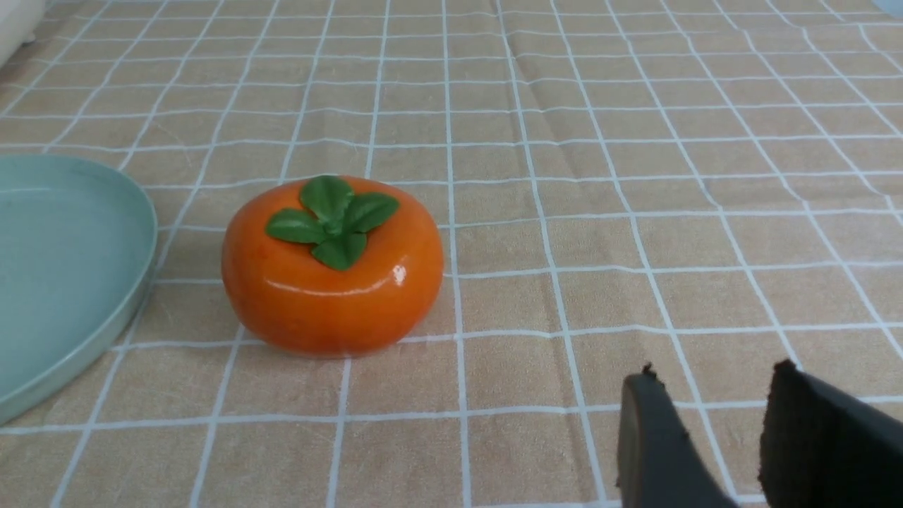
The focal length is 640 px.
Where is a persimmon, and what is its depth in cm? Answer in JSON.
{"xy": [334, 256], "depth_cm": 23.9}
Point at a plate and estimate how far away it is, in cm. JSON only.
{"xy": [76, 209], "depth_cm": 33.8}
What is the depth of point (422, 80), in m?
0.457
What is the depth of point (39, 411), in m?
0.251
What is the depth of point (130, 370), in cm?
26.6
